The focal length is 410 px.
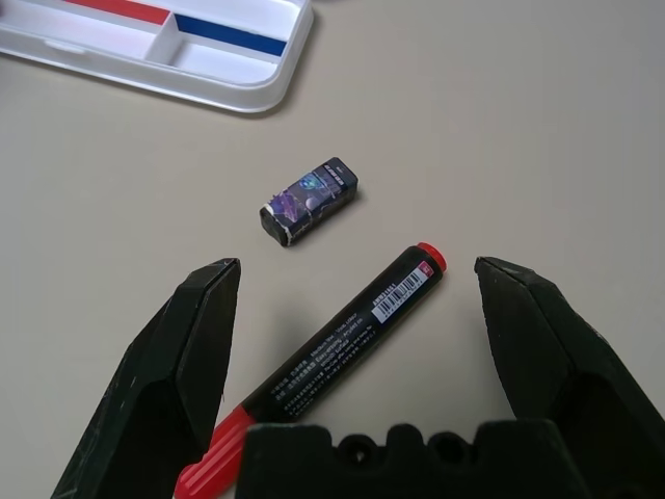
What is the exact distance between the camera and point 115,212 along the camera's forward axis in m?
0.171

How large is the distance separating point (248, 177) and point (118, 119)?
0.069 metres

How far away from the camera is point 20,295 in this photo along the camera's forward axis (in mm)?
153

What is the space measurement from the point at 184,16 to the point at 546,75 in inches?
7.66

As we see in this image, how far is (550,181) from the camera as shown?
19.5 centimetres

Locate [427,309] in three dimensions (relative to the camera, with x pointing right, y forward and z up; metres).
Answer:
(0.041, 0.168, -0.024)

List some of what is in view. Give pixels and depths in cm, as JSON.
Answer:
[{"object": "marker", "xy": [342, 343], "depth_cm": 15.3}, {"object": "block", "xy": [309, 201], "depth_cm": 17.3}]

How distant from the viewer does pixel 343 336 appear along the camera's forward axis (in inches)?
6.05

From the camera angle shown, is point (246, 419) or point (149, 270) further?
point (149, 270)

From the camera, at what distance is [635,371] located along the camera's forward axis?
0.162m

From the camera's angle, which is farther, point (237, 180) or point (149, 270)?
point (237, 180)

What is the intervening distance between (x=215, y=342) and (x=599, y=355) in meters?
0.081

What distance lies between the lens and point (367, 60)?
21.7 cm

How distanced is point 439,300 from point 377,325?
3.1 centimetres

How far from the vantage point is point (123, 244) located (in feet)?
0.544

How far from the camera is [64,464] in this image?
133mm

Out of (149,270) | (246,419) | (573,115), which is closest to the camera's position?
(246,419)

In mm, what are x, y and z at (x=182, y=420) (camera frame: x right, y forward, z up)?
(-29, 80, -34)
